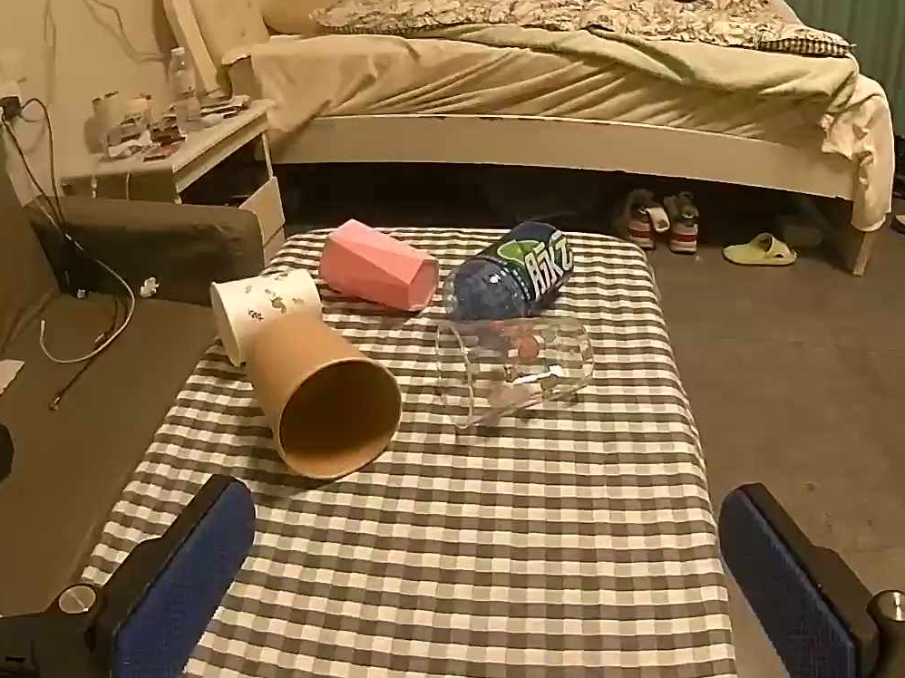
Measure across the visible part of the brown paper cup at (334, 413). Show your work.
Actual size ≈ 11.5 cm
Edges: (286, 316), (361, 466)
Size in pixels = √((361 - 286)² + (466 - 316)²) = 168 px
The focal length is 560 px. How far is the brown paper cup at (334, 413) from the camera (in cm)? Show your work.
Depth = focal length · actual size / size in pixels = 560 · 11.5 / 168 = 38.3 cm
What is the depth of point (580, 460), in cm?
36.6
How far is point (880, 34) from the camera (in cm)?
229.6
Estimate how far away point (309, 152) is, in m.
1.535
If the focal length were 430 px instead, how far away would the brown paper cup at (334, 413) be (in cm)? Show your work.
Depth = focal length · actual size / size in pixels = 430 · 11.5 / 168 = 29.4 cm
